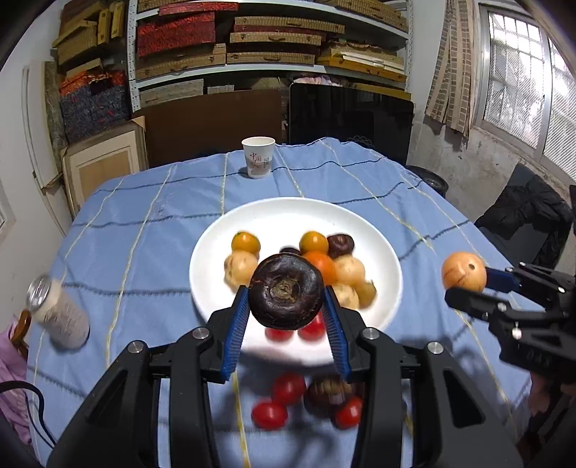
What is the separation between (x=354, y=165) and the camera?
55.8cm

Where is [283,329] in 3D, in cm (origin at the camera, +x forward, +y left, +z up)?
(10.7, 0.1, -4.7)

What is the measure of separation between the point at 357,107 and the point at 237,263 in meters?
1.398

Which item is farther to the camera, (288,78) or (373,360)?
(288,78)

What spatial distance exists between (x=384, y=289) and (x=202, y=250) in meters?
0.229

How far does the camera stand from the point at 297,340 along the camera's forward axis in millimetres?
206

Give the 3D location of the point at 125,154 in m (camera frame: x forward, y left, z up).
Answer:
(0.964, 0.914, 0.475)

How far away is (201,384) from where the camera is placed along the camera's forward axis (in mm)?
51

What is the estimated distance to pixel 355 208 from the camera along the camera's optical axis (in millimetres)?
408

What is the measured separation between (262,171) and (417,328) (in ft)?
1.386

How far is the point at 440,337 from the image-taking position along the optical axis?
20.0 centimetres

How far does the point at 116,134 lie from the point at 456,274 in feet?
4.849

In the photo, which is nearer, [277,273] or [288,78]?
[277,273]

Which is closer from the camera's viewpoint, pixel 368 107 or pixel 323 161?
pixel 323 161

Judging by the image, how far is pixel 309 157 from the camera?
583 mm

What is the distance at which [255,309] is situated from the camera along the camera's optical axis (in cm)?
10.8

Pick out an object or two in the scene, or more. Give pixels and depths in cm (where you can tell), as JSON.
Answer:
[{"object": "paper cup", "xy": [257, 157], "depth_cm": 44.9}, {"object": "drink can", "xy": [58, 317]}, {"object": "white plate", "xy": [216, 248], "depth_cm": 28.2}, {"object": "dark purple fruit", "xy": [286, 291], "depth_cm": 11.2}]

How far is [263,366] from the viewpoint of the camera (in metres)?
0.193
